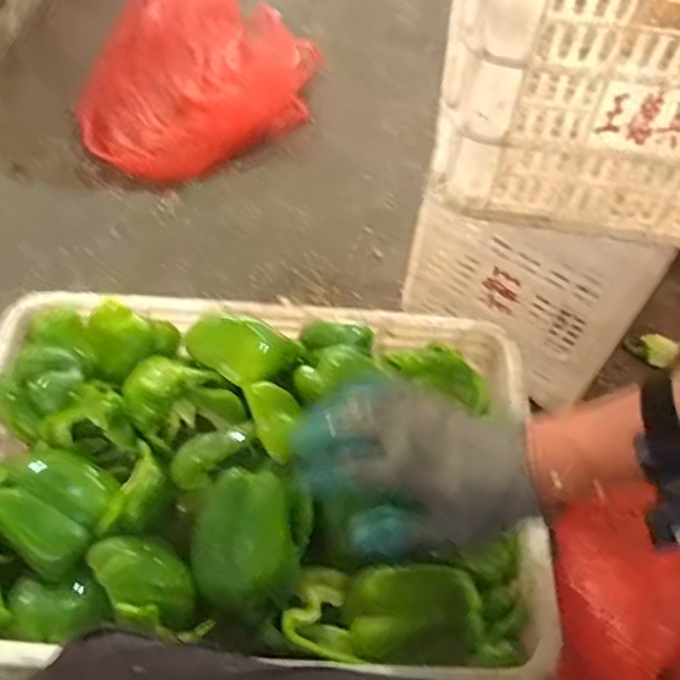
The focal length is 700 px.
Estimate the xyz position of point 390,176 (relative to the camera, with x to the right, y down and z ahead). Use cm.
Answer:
(8.9, -28.7, 124.5)

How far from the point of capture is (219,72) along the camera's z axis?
1.31 m

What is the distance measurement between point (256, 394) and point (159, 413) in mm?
98

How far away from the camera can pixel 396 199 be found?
1196mm

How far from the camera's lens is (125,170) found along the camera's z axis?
1194 mm

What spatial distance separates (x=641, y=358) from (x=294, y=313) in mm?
595

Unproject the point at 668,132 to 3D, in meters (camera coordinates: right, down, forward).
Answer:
(0.285, -0.180, 0.622)

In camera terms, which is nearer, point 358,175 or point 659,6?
point 659,6

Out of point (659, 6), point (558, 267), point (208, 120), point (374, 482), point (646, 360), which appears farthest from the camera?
point (208, 120)

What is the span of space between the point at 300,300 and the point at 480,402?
0.47m

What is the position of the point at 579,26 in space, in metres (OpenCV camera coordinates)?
(0.186, -0.244, 0.561)

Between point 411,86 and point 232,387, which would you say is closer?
point 232,387

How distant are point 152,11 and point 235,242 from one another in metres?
0.60

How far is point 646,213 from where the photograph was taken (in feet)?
2.31

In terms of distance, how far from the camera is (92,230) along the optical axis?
3.705 ft

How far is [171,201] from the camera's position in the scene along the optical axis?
46.29 inches

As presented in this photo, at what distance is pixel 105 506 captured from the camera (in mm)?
572

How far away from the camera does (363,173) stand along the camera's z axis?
1265 millimetres

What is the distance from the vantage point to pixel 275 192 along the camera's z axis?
119.8 centimetres

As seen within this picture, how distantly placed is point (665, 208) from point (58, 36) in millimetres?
1239

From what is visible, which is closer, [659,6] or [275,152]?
[659,6]

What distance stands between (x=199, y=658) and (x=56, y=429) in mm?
338

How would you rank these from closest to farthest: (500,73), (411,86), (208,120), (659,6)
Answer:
1. (659,6)
2. (500,73)
3. (208,120)
4. (411,86)
